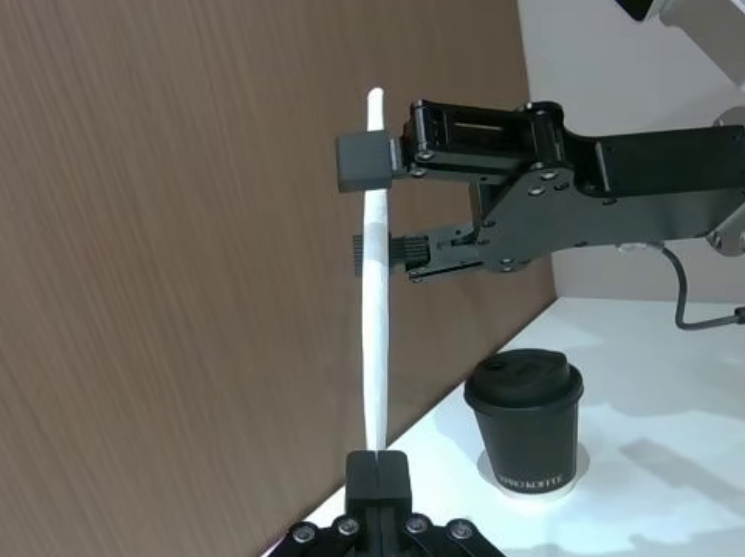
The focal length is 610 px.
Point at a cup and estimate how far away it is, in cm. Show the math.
Location: (530, 429)
Edge pixels: (524, 348), (524, 492)
Apparent size = 492 − 348 = 144 px
True size ≈ 11.4 cm
Depth = focal length × true size ÷ apparent size = 610 × 11.4 ÷ 144 = 48.3 cm
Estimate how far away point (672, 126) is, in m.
0.70
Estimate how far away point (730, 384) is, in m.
0.58
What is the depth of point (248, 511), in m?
0.50
